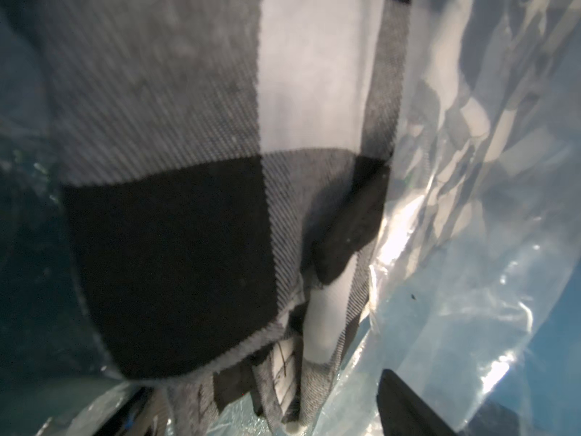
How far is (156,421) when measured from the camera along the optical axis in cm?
7.3

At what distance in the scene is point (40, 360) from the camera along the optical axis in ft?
0.18

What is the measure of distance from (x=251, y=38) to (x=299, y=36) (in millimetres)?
10

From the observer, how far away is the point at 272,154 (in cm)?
5.8

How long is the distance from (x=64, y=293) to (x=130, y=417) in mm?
38

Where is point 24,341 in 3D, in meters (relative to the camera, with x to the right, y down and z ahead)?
(-0.063, 0.027, 0.053)

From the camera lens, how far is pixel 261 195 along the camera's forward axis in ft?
0.20

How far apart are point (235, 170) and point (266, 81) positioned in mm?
19

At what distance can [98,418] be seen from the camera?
0.235 feet

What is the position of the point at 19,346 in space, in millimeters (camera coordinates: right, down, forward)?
(-64, 28, 52)

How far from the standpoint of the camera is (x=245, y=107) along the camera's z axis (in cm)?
5.1

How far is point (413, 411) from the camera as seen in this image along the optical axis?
0.07m

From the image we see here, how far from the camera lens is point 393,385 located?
0.08 meters

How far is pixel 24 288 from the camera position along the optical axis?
50mm

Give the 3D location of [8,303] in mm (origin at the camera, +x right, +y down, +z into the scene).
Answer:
(-62, 17, 49)

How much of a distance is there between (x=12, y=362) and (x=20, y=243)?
2.9cm
